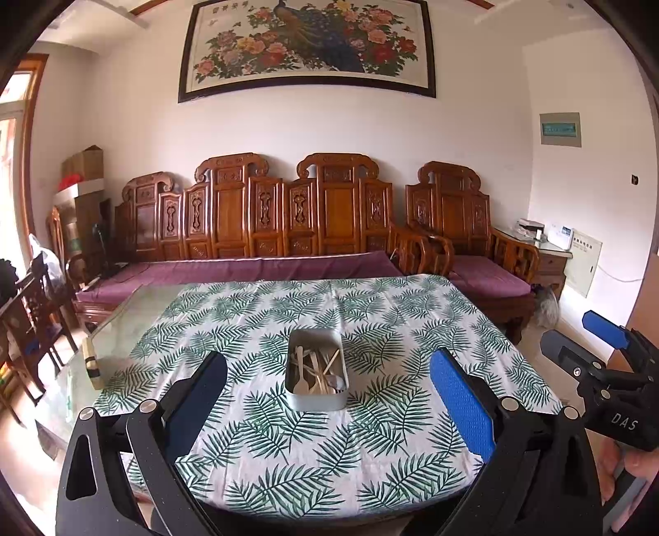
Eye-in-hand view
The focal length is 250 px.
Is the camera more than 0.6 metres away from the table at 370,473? No.
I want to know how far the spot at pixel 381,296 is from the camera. 0.874 metres.
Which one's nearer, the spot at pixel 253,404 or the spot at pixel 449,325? The spot at pixel 253,404.
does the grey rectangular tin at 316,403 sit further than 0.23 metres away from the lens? Yes.
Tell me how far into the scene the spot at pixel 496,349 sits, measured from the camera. 0.581 metres.
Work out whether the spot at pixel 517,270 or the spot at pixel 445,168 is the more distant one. The spot at pixel 445,168.
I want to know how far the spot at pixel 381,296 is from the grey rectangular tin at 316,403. 0.515 metres.
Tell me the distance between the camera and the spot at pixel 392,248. 1.558 metres.
